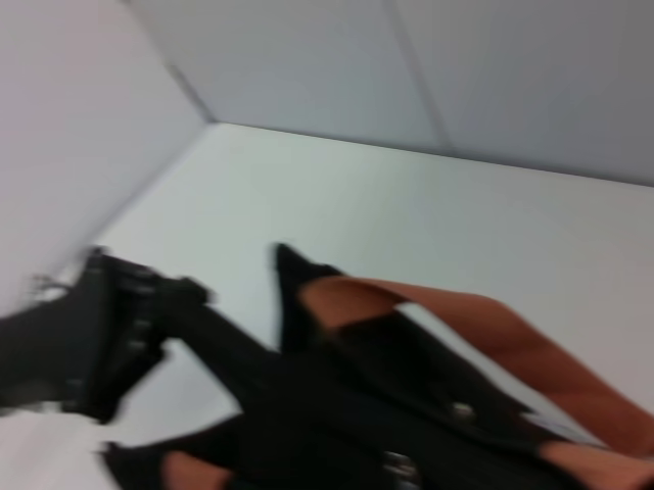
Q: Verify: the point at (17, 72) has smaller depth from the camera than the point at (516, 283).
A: No.
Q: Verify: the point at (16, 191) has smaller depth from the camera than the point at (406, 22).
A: No.
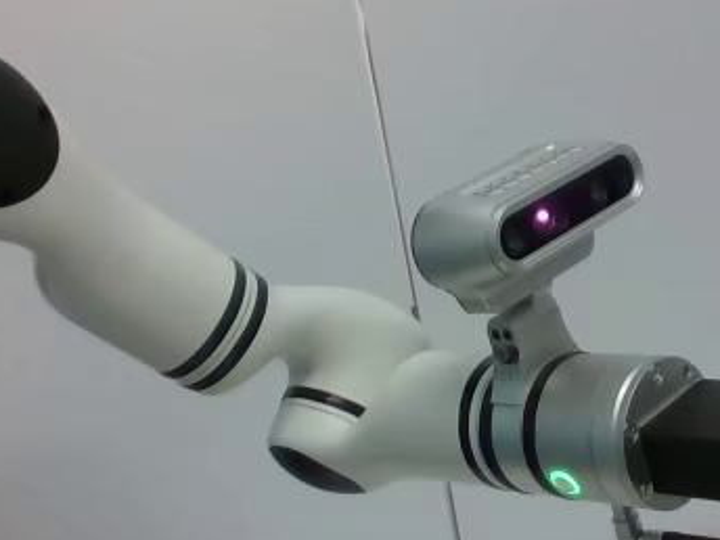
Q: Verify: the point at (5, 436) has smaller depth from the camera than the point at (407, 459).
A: No.
